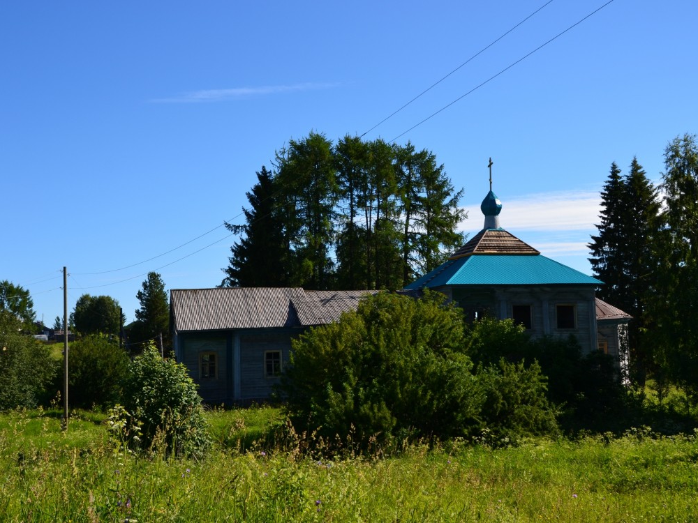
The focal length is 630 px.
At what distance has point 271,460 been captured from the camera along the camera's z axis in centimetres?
666

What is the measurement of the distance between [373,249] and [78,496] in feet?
122

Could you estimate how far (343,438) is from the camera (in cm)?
1364

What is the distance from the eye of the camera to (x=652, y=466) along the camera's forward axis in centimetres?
1132

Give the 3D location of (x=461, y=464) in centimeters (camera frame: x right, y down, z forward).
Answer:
(199, 361, 1122)

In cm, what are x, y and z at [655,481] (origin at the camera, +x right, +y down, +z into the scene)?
(500, 360, 1029)

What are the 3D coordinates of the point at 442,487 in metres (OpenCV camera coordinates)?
(1.14, 2.76, 7.73)

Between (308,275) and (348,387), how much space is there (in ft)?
85.4

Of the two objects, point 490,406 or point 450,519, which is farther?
point 490,406

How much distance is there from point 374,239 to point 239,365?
17.6 metres

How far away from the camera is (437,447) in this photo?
43.9 ft

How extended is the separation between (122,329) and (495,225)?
54.9 meters

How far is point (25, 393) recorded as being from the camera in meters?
26.7

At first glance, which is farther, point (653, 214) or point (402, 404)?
point (653, 214)

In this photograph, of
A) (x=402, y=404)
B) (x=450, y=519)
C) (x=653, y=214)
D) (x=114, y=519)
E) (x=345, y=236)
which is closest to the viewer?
(x=114, y=519)

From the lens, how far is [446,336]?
16747mm

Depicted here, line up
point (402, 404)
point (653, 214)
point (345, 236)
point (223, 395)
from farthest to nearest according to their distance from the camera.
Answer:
point (345, 236), point (653, 214), point (223, 395), point (402, 404)

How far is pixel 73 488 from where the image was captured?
16.8ft

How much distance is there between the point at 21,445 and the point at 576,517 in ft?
21.4

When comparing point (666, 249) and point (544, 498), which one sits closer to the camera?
point (544, 498)

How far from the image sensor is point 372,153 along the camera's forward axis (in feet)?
138

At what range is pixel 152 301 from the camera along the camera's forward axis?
194ft

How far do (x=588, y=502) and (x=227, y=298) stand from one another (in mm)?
20960
